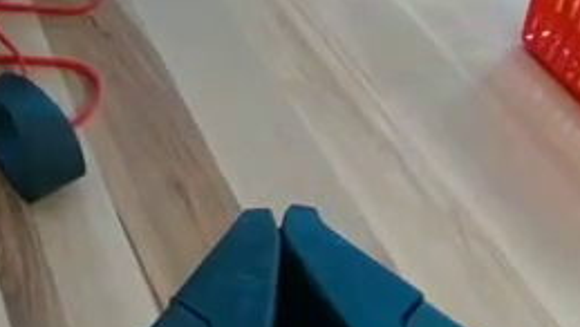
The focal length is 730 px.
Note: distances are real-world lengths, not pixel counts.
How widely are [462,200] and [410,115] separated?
0.05 meters

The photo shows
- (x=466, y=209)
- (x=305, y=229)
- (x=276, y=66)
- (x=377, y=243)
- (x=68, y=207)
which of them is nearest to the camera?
(x=305, y=229)

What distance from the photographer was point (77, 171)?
0.789 ft

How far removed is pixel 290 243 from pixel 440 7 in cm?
31.3

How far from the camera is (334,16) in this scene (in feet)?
1.16

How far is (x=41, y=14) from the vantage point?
0.30m

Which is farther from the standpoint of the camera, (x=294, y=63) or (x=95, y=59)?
(x=294, y=63)

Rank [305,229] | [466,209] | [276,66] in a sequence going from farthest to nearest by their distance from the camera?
[276,66] > [466,209] > [305,229]

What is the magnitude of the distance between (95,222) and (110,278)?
23 mm

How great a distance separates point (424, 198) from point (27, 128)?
0.500 feet

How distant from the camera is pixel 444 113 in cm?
32.8

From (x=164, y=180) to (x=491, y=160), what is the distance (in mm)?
140

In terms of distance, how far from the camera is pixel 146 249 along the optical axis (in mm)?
244

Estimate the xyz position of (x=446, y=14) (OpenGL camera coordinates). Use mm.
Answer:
(79, 77, -377)

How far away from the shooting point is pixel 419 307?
0.07 meters

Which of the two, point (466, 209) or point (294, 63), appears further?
point (294, 63)

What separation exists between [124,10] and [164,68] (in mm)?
40

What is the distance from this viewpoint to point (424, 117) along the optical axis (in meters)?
0.32

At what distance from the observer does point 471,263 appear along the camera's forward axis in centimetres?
27.7

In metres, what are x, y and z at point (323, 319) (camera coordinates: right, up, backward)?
(0.003, -0.016, -0.077)

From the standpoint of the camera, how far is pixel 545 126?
338 millimetres

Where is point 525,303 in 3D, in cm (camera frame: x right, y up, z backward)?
(8.3, -4.9, -27.1)
